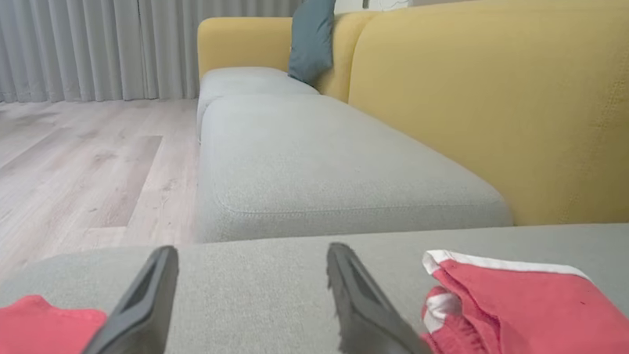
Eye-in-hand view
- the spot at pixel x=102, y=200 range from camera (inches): 54.4
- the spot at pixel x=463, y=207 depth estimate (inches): 28.4
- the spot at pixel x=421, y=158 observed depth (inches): 34.2
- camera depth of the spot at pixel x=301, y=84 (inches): 76.5
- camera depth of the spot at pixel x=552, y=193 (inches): 29.1
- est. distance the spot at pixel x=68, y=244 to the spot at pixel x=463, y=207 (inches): 42.6
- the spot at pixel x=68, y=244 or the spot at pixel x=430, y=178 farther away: spot at pixel x=68, y=244
